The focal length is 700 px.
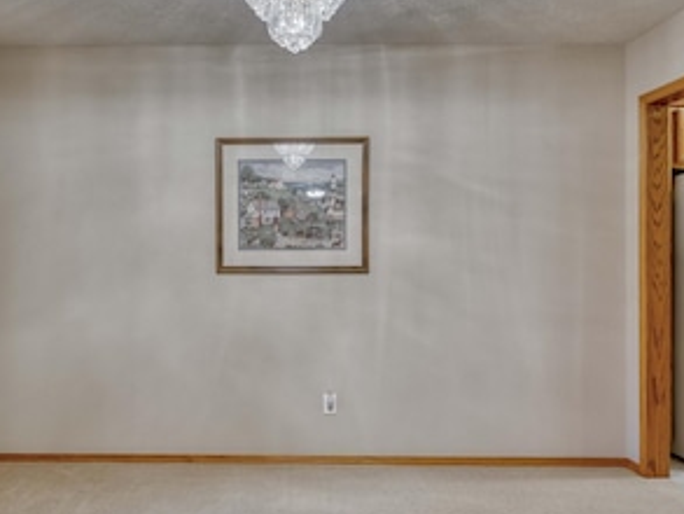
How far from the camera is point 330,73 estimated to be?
4.13 meters

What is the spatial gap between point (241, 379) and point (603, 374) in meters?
2.13

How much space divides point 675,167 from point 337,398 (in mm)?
2471

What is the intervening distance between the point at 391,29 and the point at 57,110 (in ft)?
6.56

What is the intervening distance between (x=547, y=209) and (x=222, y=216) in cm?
191

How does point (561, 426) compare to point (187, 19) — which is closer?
point (187, 19)

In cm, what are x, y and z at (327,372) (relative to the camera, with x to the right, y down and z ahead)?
(-10, 68, 415)

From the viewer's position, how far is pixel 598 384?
167 inches

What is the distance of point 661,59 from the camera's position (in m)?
3.90

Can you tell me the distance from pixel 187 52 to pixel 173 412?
7.01 ft

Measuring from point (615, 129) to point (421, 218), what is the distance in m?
1.25

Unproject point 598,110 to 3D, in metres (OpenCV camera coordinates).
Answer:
(1.48, -0.86, 4.26)

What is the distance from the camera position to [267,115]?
4.11 metres

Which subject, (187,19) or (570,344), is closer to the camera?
(187,19)

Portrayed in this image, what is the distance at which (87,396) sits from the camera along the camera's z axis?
13.3 feet

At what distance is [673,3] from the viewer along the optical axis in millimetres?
3583

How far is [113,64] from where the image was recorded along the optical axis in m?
4.05

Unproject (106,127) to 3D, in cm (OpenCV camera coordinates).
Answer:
(-142, -77, 405)

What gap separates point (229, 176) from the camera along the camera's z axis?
410 cm

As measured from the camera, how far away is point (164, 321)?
4078 millimetres
